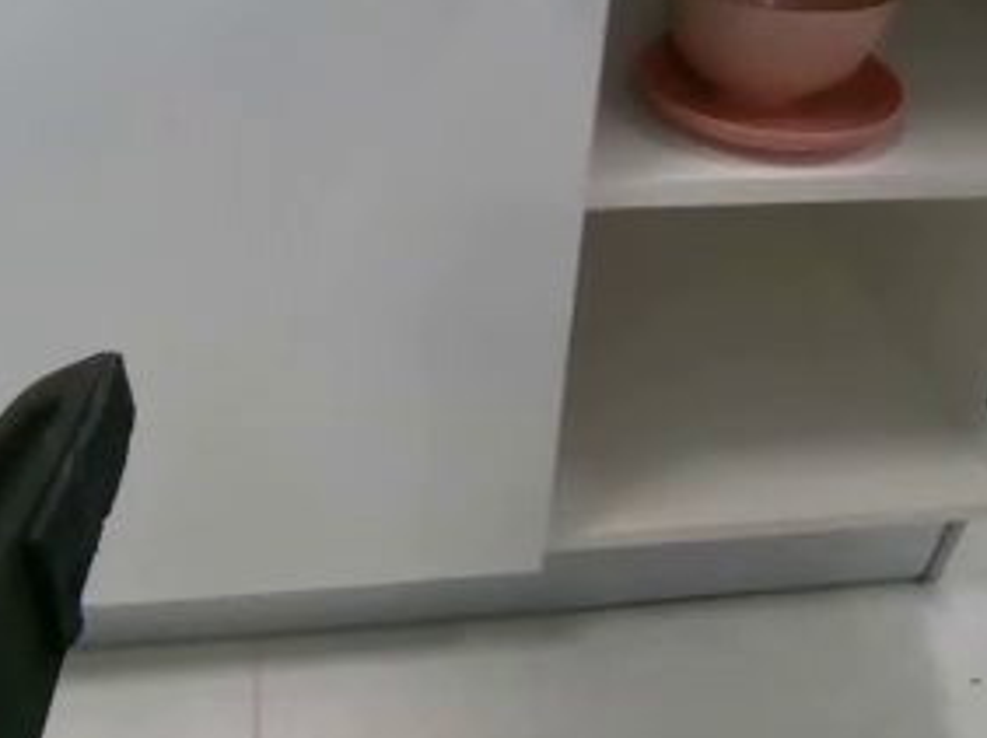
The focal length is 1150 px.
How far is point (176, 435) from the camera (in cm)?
68.8
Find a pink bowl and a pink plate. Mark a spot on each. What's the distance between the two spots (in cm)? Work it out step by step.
Pink bowl: pixel (761, 33), depth ≈ 66.5 cm
Pink plate: pixel (848, 120), depth ≈ 69.1 cm
Difference in the image plane ≈ 7.3 cm
Depth difference = 69.1 - 66.5 = 2.6 cm
Straight-line distance = √(difference in the image plane² + depth difference²) = √(7.3² + 2.6²) = 7.7 cm
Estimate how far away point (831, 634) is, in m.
0.917
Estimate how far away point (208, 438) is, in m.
0.690
